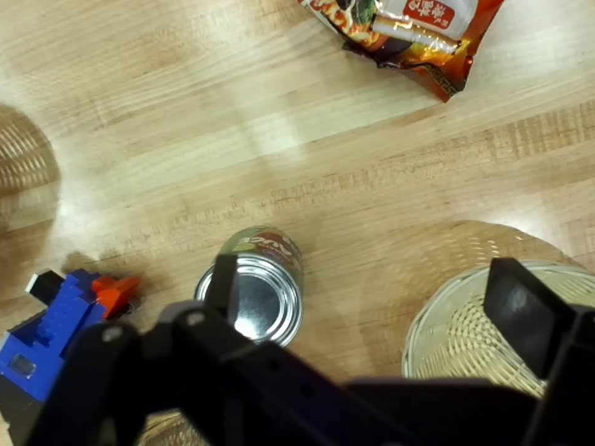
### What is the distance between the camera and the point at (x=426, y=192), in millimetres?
I'd say 330 mm.

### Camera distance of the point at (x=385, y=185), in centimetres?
Depth: 33.0 cm.

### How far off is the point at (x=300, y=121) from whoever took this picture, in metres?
Roughly 0.323 m from the viewpoint.

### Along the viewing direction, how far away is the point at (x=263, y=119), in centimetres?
Around 32.3 cm.

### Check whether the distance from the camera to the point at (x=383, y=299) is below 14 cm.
No.

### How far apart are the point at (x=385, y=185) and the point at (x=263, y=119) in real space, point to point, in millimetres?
My estimate is 99 mm.

